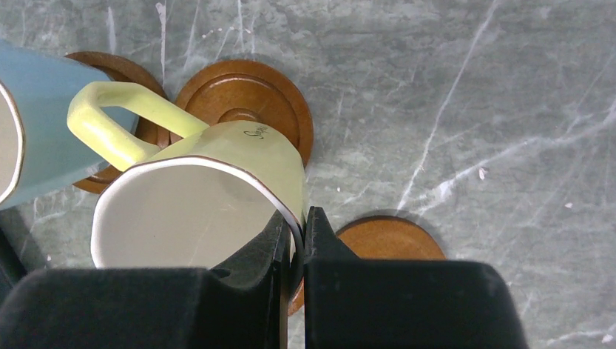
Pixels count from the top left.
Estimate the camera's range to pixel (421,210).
26.0 cm

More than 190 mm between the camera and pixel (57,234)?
yes

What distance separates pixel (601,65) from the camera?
22.8 cm

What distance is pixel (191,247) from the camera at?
16.7 cm

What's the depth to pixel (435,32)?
23.0 cm

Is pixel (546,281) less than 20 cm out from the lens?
no

